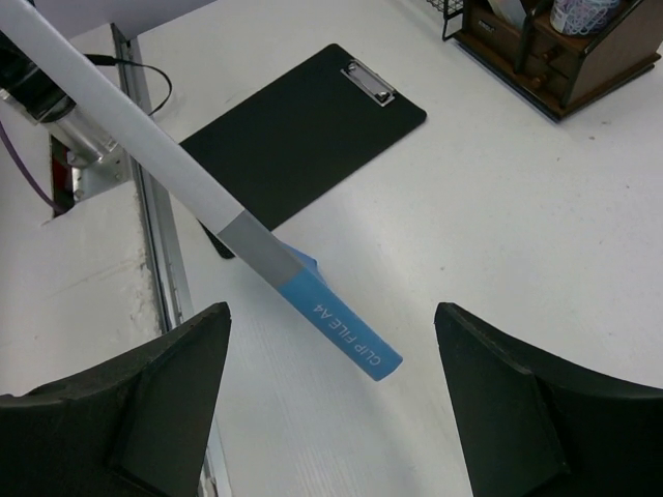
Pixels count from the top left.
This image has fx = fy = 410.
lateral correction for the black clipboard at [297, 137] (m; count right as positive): -0.046
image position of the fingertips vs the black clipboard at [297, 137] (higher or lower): lower
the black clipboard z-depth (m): 0.537
